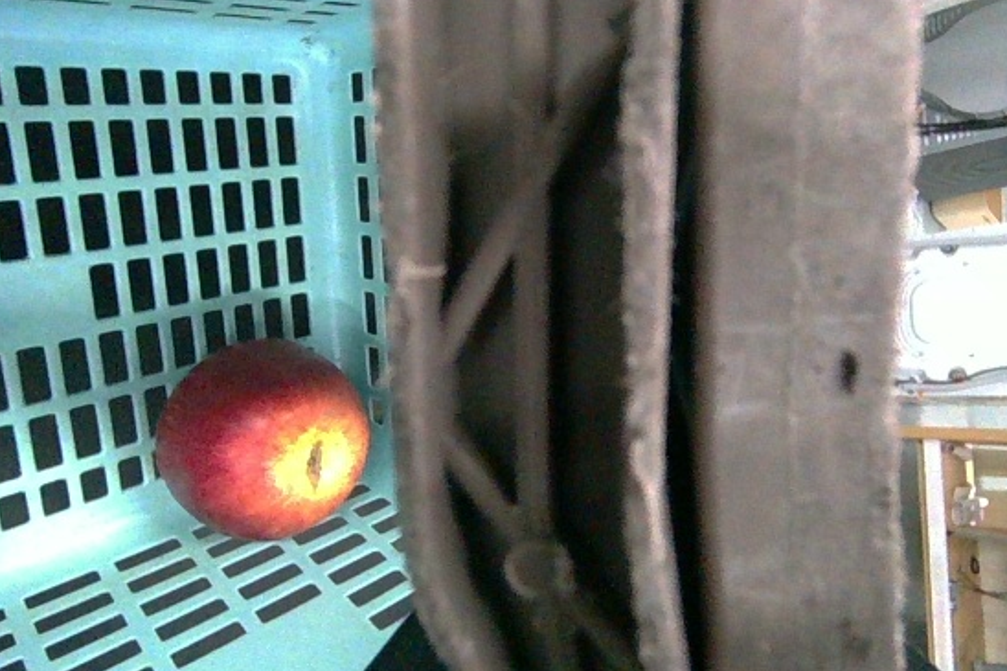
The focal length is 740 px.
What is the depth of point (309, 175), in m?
0.320
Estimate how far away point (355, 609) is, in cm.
26.9
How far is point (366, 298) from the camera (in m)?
0.329
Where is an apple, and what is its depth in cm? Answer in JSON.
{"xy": [261, 442], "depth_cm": 25.3}
